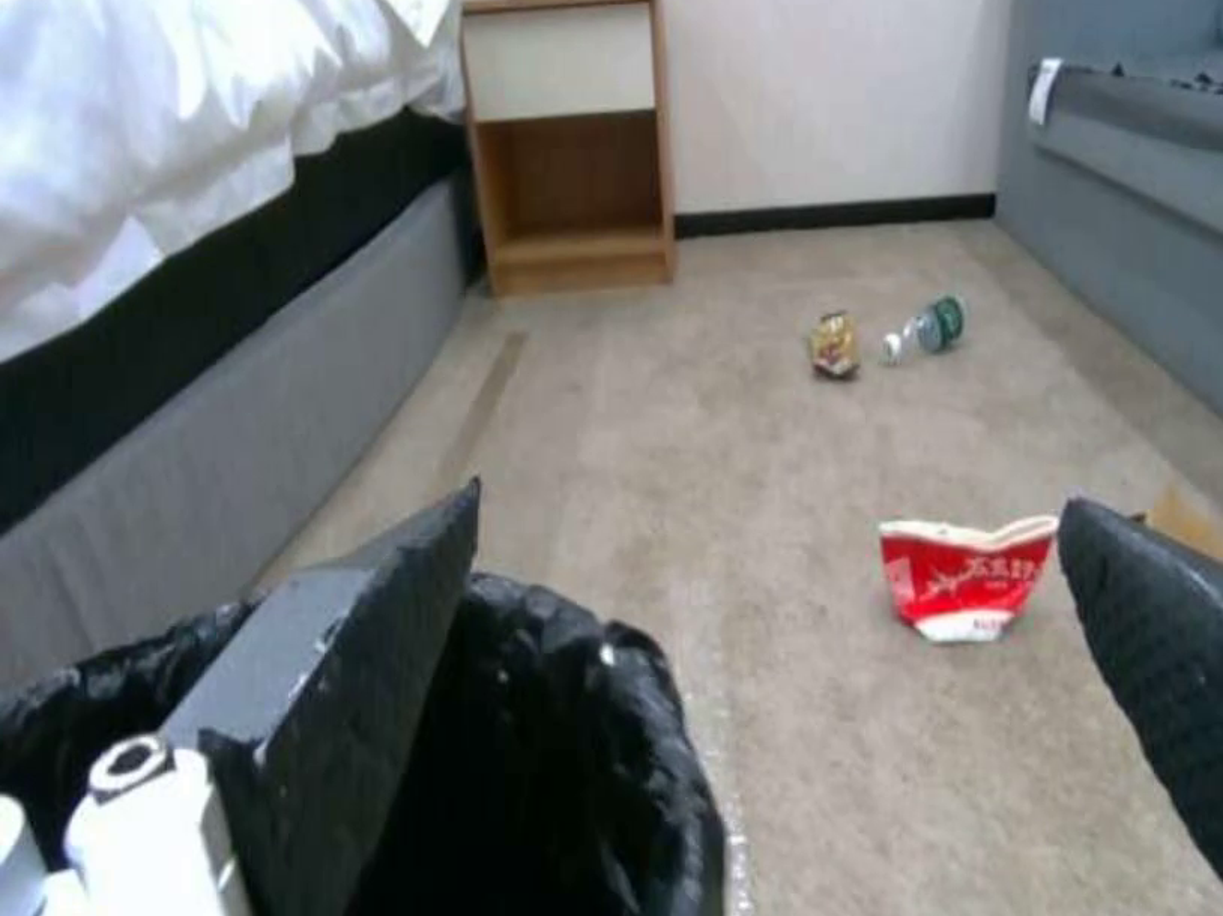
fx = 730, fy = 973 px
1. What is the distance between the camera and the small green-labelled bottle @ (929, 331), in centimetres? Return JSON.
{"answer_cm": 121.7}
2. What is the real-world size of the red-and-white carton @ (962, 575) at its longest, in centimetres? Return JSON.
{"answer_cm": 14.7}
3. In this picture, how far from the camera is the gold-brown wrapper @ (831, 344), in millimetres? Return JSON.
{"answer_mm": 1251}
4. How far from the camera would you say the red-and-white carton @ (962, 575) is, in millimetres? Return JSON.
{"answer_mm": 701}
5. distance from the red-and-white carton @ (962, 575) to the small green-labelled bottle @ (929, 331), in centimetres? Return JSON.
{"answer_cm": 59.7}
